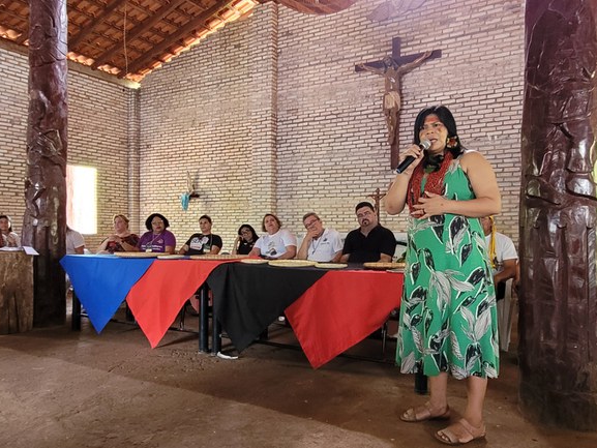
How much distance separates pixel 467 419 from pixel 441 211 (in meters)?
1.10

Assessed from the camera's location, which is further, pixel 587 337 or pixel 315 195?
pixel 315 195

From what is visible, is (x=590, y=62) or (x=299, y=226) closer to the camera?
(x=590, y=62)

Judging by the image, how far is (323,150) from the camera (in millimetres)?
9020

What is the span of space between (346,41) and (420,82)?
1.74 meters

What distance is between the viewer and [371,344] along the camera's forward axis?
461cm

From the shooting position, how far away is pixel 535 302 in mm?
2625

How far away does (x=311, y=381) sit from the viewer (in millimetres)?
3487

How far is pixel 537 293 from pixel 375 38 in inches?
279

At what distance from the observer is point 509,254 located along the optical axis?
4.60m

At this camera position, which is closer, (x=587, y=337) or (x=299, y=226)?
(x=587, y=337)

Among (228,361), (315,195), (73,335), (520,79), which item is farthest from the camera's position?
(315,195)

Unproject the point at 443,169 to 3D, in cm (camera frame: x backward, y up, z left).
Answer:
(-235, 28, -73)

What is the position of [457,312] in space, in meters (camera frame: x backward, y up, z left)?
(-2.28, -0.43, -0.78)

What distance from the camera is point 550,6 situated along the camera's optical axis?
8.48ft

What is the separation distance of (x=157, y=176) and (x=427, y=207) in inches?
392

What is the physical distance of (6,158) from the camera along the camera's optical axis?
9515 millimetres

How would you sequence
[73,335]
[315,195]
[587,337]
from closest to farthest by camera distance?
1. [587,337]
2. [73,335]
3. [315,195]

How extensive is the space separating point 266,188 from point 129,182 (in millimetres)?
4106

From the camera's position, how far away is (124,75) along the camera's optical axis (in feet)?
37.3

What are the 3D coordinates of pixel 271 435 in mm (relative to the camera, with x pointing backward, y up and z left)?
(-2583, -1150, 145)

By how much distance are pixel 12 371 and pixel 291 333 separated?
2.52 meters

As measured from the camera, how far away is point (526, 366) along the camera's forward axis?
269cm
